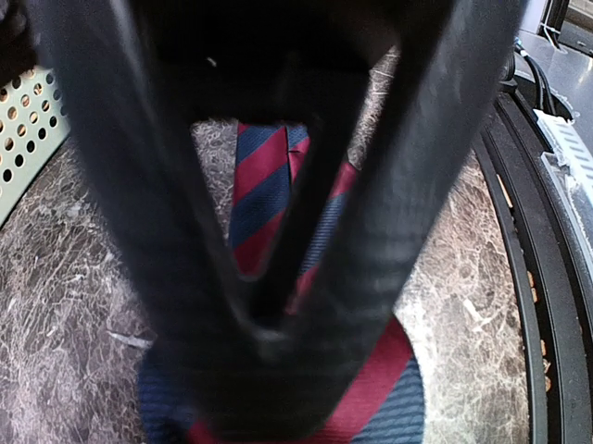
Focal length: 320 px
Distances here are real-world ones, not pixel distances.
Operator: Let me check the distance from point column 127, row 408 to point column 303, row 224.
Robot: roughly 101 mm
Operator: What distance separates point column 69, row 428 from the camera?
Robot: Depth: 91 mm.
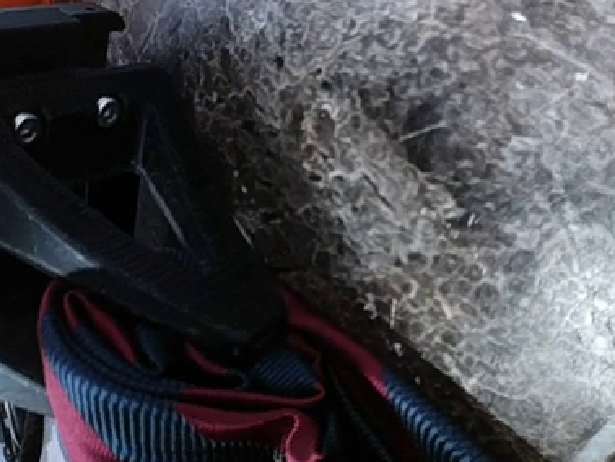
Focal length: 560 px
Operator: Let me check the distance from point column 423, row 91 to point column 500, row 461.
Robot: roughly 55 mm
Operator: What distance separates point column 500, row 461 from the camera?
Robot: Depth: 73 mm.
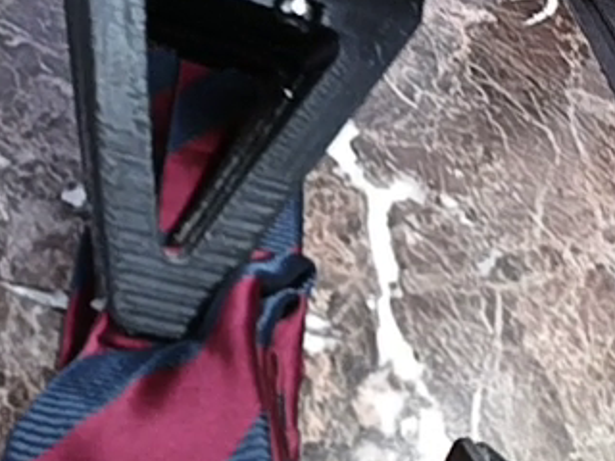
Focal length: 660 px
Operator: Let me check the distance from point column 350, row 25 to point column 225, row 327.
Robot: roughly 57 mm
Operator: What distance separates point column 408, row 200 from the camera?
Robot: Depth: 177 mm.
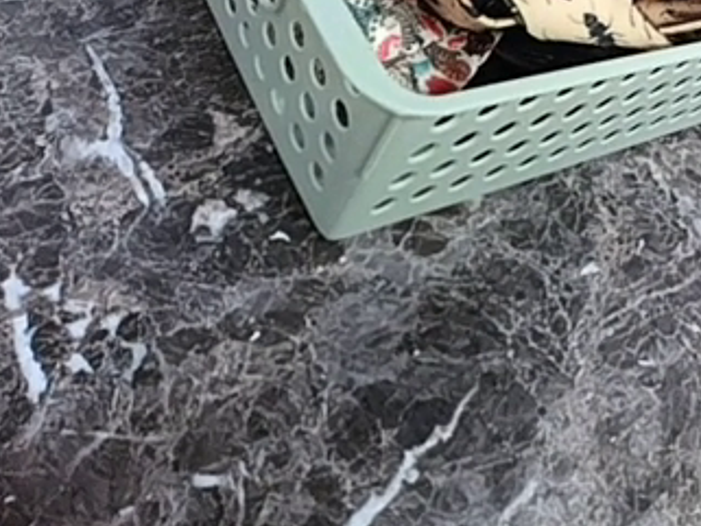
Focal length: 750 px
Operator: Let me check the distance from point column 195, row 5 to point column 219, row 361.
Robot: roughly 143 mm
Operator: What distance separates point column 195, row 5 from the camera?
Robot: Depth: 276 mm.
